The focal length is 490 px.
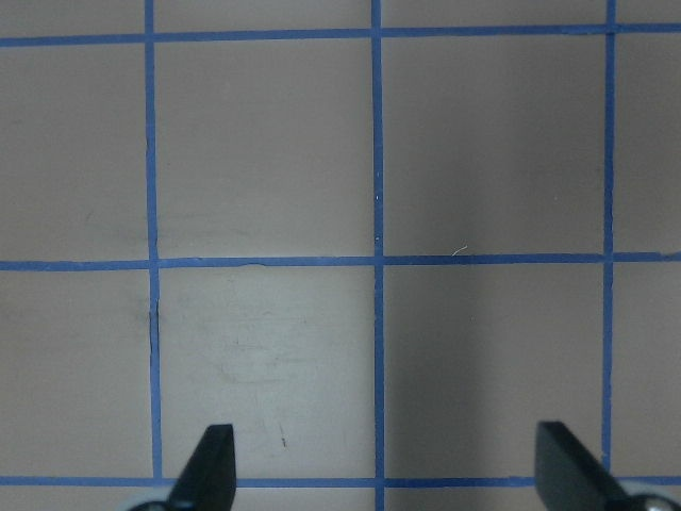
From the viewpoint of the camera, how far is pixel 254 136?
521mm

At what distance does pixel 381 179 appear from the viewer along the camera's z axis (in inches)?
20.46

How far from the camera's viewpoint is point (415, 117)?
51.7 centimetres

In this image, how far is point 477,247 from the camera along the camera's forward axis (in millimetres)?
520

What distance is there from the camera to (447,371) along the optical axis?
52.4cm

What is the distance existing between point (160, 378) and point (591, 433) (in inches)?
18.29

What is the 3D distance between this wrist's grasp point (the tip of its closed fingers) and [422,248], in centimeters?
37.3

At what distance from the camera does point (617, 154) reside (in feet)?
1.686

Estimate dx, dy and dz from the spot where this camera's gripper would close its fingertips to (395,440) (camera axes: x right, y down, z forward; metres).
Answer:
(0.042, 0.140, 0.366)

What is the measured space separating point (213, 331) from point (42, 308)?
0.617ft

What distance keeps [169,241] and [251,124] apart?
6.00 inches

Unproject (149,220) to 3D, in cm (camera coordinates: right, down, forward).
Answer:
(-20.9, -3.6, 52.6)

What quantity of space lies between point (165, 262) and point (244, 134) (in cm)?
16.0

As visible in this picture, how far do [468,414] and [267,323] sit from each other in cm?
23.6

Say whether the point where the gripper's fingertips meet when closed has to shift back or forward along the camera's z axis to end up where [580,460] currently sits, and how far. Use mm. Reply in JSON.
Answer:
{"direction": "back", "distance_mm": 39}

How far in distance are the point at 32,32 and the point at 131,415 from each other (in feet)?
1.395

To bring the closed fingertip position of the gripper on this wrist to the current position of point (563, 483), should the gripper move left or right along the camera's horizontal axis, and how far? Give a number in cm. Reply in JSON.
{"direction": "right", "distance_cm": 4.5}

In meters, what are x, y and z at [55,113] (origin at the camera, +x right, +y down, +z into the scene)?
(-0.310, -0.151, 0.525)

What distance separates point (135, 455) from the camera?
1.749 feet

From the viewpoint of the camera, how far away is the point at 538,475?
0.474ft

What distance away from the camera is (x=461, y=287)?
52.1cm

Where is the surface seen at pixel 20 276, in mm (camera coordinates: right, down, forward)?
(-351, 23, 531)
